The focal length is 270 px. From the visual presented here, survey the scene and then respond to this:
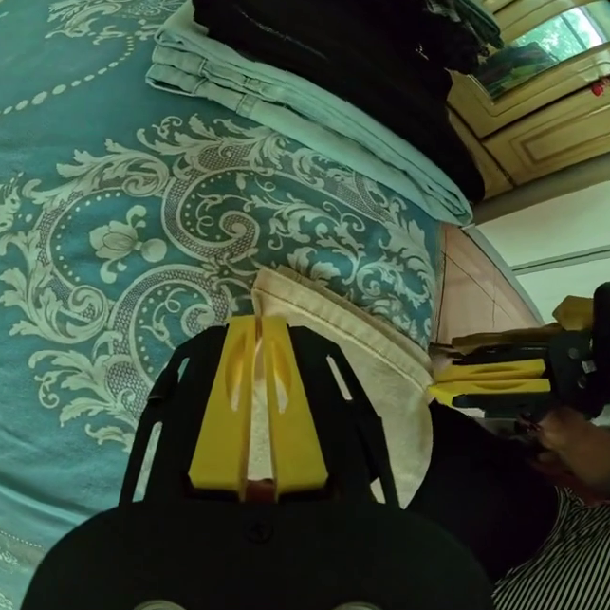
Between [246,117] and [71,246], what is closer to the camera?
[71,246]

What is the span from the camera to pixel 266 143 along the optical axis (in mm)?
401

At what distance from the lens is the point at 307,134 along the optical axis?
1.377 feet

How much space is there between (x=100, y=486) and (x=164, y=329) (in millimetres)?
239

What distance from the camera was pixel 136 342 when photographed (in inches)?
11.04

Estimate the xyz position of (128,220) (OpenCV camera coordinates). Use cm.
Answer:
(-22.8, -11.8, 29.2)

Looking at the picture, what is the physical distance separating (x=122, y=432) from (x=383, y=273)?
47.5 centimetres

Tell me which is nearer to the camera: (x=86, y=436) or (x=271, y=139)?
(x=86, y=436)

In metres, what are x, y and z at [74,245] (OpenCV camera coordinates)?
(-0.291, -0.086, 0.254)

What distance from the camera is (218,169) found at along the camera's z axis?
35.7 centimetres

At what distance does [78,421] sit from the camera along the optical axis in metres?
0.230

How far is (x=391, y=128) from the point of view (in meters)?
0.421

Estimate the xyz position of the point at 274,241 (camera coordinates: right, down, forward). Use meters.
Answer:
(-0.043, -0.094, 0.383)

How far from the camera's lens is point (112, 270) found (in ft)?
0.903

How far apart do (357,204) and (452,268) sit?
2385 millimetres

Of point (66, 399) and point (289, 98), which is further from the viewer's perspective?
point (289, 98)

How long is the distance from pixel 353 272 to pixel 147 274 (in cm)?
31.2

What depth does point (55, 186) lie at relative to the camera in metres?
0.242

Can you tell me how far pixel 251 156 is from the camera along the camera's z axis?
1.272ft

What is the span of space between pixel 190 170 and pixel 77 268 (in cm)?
20.9

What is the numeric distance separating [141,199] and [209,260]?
0.425 feet
